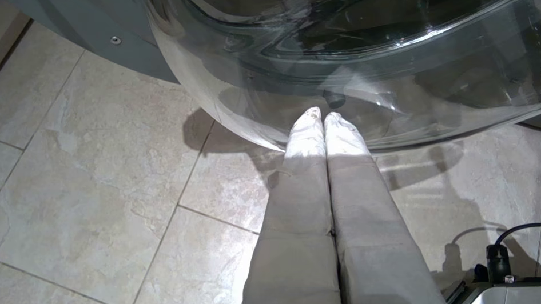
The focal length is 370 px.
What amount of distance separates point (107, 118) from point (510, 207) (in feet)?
2.69

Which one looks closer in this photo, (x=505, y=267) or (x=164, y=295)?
(x=505, y=267)

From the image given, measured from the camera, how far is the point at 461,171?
2.376ft

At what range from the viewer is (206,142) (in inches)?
29.60

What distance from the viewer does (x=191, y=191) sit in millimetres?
726

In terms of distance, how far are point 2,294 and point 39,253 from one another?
0.09 metres

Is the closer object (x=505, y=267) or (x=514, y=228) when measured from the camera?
(x=505, y=267)

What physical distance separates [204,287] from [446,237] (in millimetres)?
460

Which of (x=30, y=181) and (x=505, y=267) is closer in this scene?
(x=505, y=267)

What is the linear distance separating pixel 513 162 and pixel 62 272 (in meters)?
0.90

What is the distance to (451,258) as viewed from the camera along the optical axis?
0.68 m

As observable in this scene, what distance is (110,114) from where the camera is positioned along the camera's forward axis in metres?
0.77

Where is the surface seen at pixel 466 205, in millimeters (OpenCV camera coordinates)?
(380, 104, 703)

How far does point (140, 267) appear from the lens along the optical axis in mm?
691

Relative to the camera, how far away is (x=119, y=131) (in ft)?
2.50

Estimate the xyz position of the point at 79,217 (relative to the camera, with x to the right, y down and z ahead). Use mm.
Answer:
(-362, 124, 718)

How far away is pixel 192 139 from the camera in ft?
2.48

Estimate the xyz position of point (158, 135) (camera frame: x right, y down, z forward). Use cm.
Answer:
(-22.6, -3.4, 75.8)

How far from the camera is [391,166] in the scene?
28.80 inches

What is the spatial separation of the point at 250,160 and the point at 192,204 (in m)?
0.14

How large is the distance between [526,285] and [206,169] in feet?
1.79
